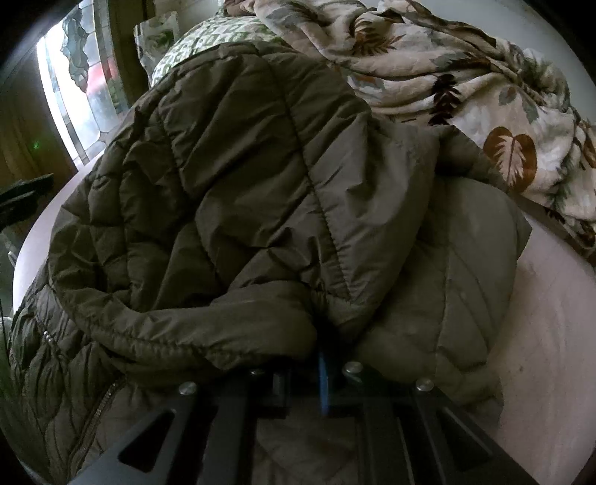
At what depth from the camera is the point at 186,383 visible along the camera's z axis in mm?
64

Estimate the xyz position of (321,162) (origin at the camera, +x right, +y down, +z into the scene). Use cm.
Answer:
(1.0, -5.1, 11.1)

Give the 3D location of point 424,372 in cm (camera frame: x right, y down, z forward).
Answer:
(6.5, 5.8, 9.9)

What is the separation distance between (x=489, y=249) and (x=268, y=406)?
16.1 cm

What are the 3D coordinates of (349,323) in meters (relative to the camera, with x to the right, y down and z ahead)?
(0.023, 0.030, 0.107)

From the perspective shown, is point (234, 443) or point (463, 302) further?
point (463, 302)

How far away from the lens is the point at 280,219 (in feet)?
0.370

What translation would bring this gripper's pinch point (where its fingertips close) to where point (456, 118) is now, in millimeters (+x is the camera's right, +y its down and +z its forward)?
(257, -275, 133)

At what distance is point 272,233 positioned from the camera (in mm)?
112

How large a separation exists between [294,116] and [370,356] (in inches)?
5.32

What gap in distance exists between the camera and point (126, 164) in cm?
10.1

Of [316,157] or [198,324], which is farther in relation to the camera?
[316,157]

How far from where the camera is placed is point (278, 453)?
93 mm

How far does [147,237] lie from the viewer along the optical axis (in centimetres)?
10.9

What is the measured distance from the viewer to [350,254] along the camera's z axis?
101 mm

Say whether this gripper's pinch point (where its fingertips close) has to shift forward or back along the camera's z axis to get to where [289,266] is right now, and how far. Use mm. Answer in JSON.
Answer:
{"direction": "back", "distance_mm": 21}

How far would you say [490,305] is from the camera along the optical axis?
0.110 metres

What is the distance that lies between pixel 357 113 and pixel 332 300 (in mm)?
105

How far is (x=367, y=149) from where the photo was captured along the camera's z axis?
4.10 inches

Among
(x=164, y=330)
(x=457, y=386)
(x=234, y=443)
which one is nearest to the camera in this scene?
(x=234, y=443)

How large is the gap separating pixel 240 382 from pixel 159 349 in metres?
0.036

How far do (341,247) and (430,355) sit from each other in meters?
0.075

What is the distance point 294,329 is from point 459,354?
98 millimetres

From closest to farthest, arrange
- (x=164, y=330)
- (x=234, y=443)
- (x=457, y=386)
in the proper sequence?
1. (x=234, y=443)
2. (x=164, y=330)
3. (x=457, y=386)

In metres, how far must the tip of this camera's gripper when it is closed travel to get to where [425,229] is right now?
0.096

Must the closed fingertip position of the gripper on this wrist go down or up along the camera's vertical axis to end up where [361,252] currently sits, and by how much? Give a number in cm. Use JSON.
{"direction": "up", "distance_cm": 4.1}

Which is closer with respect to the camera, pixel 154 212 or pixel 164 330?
pixel 164 330
